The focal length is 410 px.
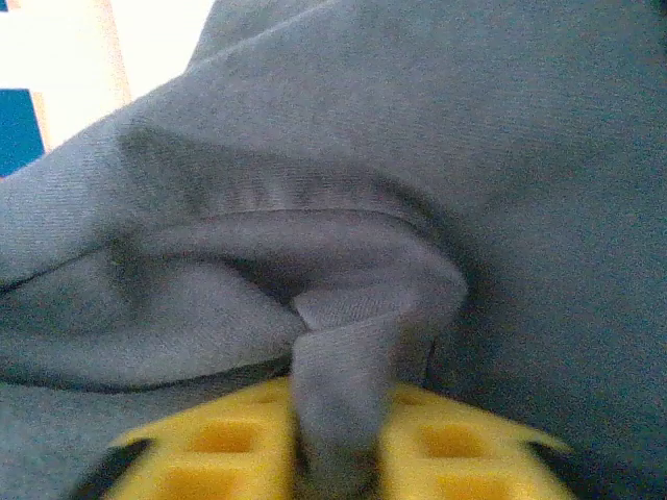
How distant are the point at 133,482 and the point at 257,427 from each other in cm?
2.1

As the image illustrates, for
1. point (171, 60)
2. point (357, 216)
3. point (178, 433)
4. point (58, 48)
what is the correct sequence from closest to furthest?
point (178, 433)
point (357, 216)
point (171, 60)
point (58, 48)

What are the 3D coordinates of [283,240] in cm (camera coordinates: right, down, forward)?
(-1.0, -0.2, 8.8)

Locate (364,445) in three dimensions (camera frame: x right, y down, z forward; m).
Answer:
(0.005, 0.032, 0.067)

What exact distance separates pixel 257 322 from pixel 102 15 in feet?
2.522

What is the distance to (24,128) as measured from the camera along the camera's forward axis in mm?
596

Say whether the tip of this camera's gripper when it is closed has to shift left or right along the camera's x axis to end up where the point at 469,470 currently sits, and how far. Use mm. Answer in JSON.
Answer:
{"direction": "right", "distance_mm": 18}

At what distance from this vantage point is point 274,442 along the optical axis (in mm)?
64

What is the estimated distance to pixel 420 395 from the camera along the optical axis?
8.0cm

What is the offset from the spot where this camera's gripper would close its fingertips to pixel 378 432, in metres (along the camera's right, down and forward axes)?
(0.007, -0.003, -0.026)

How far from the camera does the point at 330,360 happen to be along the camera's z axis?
0.066m

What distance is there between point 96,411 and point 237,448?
0.034 m

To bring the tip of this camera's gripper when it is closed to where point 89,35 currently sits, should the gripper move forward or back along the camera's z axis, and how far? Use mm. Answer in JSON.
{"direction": "forward", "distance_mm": 543}

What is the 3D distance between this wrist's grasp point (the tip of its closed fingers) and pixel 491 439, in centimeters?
3.8

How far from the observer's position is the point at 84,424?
82 mm

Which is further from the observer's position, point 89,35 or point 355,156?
point 89,35

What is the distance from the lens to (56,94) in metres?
0.616

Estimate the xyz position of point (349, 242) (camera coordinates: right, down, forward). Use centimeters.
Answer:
(0.4, -0.2, 8.6)

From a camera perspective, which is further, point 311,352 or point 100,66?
point 100,66

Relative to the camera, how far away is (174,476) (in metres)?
0.057

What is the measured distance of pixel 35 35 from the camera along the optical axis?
60.2 cm

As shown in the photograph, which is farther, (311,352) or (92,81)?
(92,81)

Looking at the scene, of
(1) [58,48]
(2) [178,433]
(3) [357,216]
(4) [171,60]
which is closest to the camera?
(2) [178,433]

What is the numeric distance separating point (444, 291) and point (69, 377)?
8.2cm

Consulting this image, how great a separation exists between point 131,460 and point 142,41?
1.822 ft

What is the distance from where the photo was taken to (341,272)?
89 millimetres
